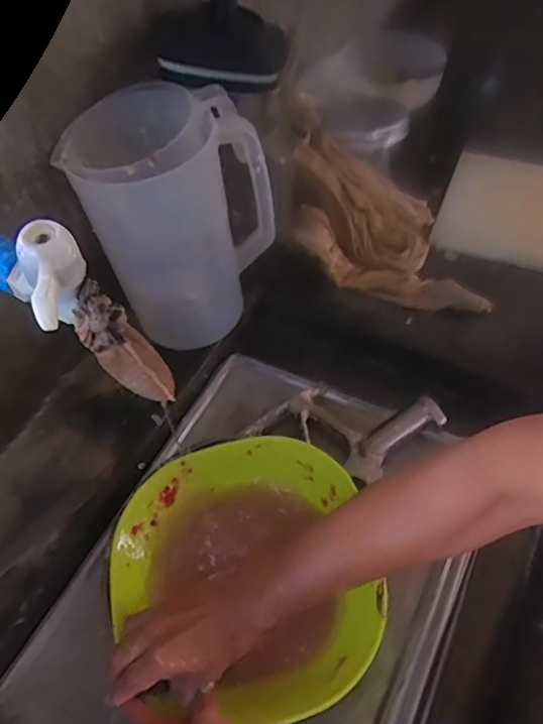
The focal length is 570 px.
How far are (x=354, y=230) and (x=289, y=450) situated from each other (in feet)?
1.076

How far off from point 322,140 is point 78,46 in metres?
0.302

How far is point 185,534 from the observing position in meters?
0.543

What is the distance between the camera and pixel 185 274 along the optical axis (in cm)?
60.7

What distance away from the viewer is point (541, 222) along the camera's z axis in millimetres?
771

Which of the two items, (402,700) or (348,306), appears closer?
(402,700)

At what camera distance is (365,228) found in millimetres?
733

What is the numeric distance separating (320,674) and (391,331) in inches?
15.67

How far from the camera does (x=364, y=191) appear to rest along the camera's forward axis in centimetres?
72.8

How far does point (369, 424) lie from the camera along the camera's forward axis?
2.180ft

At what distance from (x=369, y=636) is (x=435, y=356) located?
0.348 m

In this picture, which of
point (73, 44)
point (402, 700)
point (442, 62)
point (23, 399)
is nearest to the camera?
point (402, 700)

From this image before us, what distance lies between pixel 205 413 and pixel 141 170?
1.015ft

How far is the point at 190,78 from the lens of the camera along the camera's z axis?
0.566 meters

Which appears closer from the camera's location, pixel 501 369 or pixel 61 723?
pixel 61 723

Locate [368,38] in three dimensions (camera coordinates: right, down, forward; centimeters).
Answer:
(18.2, -60.6, 107.0)

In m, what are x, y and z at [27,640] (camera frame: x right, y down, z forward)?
(-0.237, 0.271, 0.555)

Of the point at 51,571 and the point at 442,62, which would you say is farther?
the point at 442,62

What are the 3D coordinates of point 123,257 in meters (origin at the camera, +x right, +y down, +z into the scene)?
(-0.154, -0.108, 0.593)

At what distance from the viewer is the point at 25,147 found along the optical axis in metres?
0.535

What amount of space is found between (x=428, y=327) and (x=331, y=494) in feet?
0.899

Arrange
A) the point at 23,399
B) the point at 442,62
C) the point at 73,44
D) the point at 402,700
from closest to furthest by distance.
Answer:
the point at 402,700 → the point at 73,44 → the point at 23,399 → the point at 442,62

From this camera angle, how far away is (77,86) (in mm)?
559
